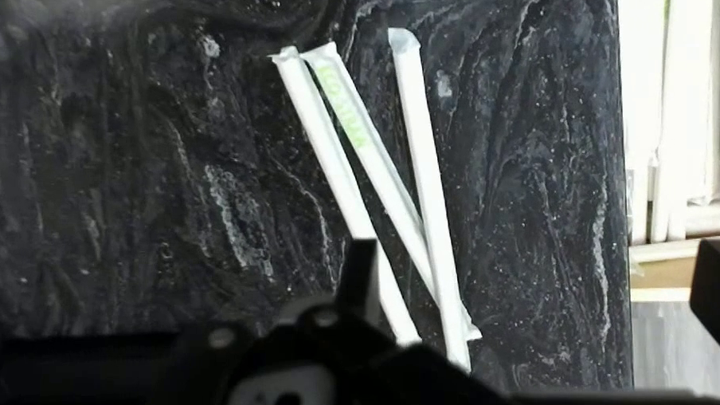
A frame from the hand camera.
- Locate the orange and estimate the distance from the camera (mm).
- No orange visible.
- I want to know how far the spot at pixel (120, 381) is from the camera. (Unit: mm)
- About 557 millimeters.
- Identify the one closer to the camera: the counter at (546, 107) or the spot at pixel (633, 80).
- The counter at (546, 107).
